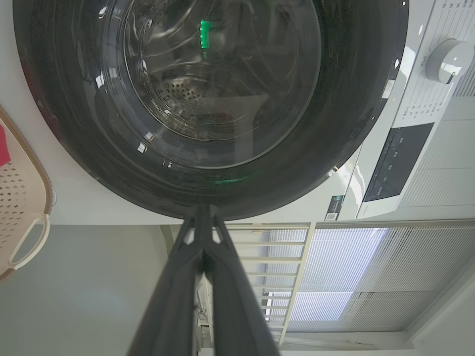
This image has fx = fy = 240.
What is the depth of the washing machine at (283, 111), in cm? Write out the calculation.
True size ≈ 67.3 cm
Opposite edges: (39, 111), (443, 111)
Size in pixels = 443 - 39 = 404 px
Distance = focal length * true size / size in pixels = 240 * 67.3 / 404 = 40.0 cm
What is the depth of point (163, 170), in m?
0.424
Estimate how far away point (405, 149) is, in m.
0.456
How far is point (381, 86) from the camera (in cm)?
31.3
